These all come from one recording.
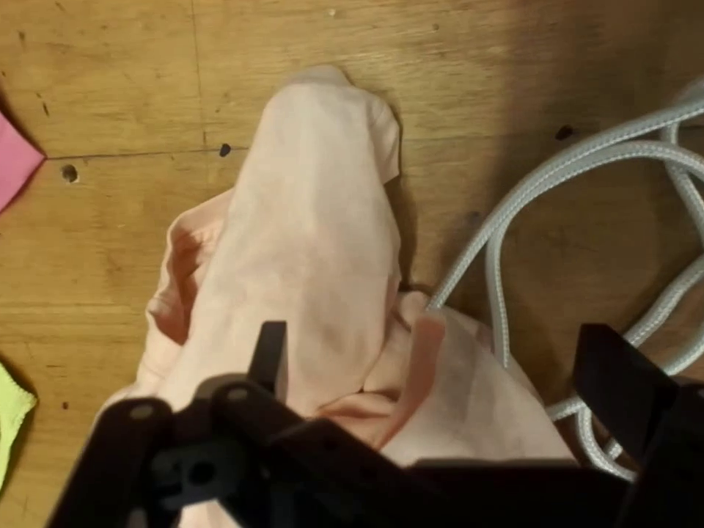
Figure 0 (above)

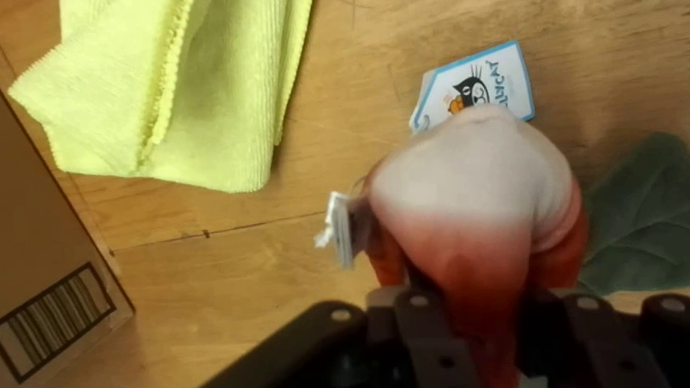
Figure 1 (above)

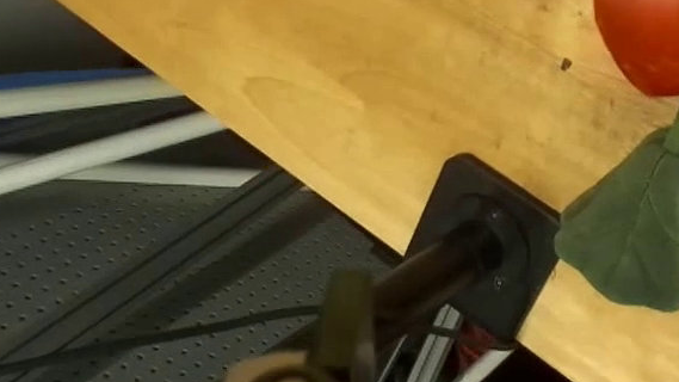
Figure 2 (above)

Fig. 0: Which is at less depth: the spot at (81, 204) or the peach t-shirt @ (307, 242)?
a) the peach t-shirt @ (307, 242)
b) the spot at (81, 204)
a
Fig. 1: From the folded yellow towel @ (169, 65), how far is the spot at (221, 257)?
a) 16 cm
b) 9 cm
a
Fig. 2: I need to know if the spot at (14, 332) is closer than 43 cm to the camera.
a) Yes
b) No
b
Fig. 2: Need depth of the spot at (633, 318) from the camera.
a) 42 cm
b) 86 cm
a
